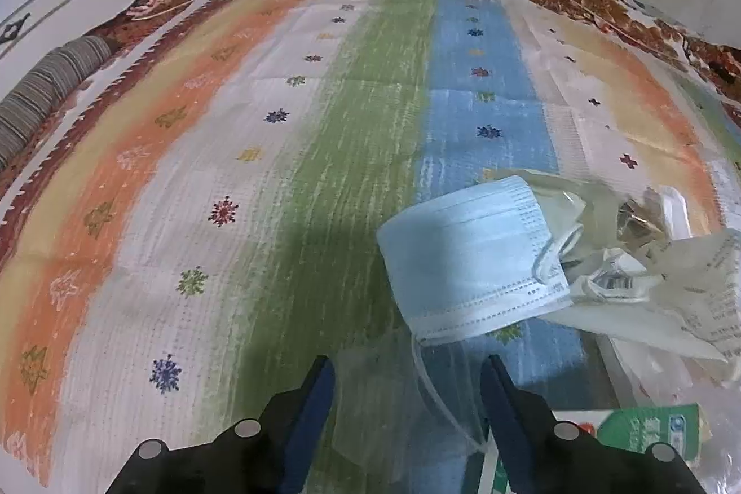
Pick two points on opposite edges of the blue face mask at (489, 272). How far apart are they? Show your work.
Real span ≈ 6.7 cm
Edges: (463, 189), (507, 325)
Apparent span = √((507 − 463)² + (325 − 189)²) = 143 px
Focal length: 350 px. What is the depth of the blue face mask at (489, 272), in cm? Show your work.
Distance = focal length × real span ÷ apparent span = 350 × 6.7 ÷ 143 = 16.4 cm
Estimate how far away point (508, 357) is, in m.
0.184
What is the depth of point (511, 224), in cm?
15.5
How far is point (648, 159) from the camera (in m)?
0.291
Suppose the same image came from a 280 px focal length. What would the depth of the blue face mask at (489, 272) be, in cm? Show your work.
Distance = focal length × real span ÷ apparent span = 280 × 6.7 ÷ 143 = 13.1 cm
